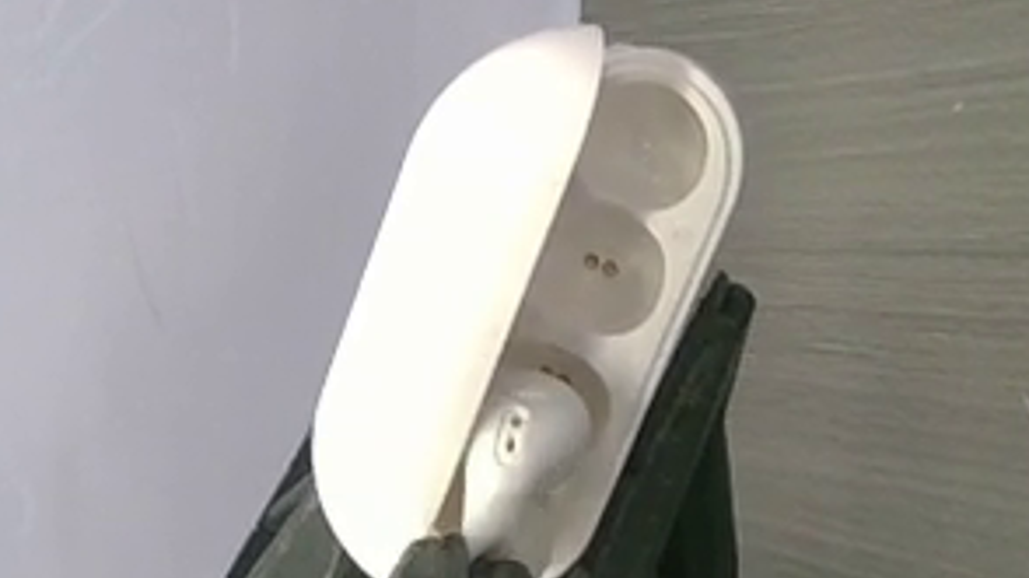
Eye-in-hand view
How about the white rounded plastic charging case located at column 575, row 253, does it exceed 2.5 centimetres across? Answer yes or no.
yes

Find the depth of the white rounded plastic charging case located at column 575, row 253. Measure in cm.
The white rounded plastic charging case located at column 575, row 253 sits about 15.7 centimetres away.

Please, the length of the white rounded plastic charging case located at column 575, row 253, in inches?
Approximately 2.2 inches.

